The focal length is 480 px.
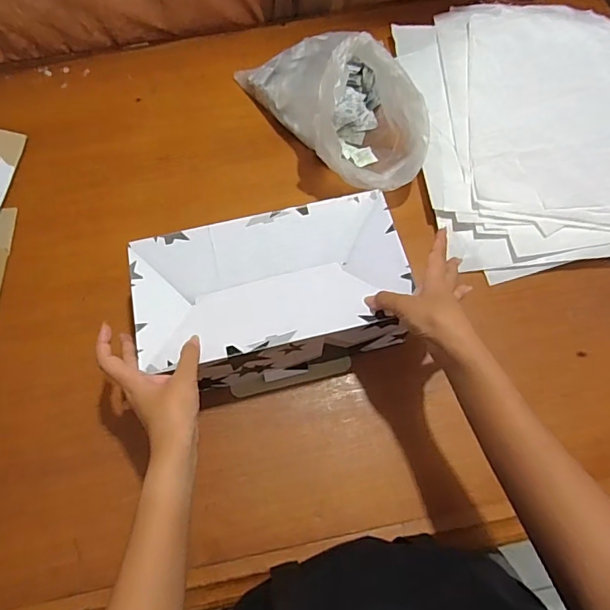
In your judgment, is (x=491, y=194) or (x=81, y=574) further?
(x=491, y=194)

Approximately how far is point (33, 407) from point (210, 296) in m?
0.242

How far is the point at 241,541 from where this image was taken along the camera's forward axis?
1.616 feet

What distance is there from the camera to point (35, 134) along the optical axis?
2.112 feet

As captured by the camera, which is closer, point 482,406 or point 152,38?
point 482,406

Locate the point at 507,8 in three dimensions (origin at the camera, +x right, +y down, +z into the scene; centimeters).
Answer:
(30.0, -44.3, 72.0)

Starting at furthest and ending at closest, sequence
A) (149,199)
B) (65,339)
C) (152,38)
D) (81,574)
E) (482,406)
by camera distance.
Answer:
(152,38) > (149,199) > (65,339) > (81,574) > (482,406)

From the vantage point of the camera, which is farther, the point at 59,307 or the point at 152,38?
the point at 152,38

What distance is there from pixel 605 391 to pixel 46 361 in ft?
2.056

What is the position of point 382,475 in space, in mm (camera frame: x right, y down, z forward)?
(77, 172, 511)

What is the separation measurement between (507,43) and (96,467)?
778 millimetres

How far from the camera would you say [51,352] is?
1.819ft

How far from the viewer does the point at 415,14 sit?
29.86 inches

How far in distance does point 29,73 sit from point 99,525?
656mm

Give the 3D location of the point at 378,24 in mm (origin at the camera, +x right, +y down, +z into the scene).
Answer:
(112, -437, 733)

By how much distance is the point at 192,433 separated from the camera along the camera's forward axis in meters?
0.399

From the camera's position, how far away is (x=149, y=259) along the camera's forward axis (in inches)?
19.14

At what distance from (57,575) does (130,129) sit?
552 mm

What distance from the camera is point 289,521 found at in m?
0.504

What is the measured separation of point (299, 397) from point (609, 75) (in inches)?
24.34

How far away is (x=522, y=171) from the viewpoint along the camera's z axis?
0.625 meters

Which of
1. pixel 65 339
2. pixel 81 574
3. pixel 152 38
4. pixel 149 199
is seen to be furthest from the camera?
pixel 152 38

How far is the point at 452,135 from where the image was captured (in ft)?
2.151
